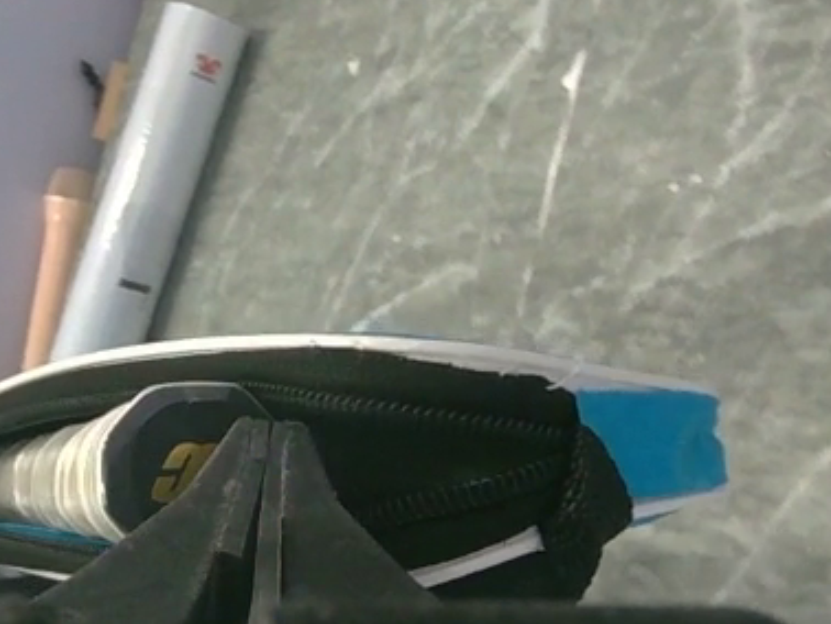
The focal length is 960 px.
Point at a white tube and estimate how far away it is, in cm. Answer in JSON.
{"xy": [163, 143], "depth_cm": 70.2}
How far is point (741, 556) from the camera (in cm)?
38.1
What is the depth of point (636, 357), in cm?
43.4
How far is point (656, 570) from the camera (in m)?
0.405
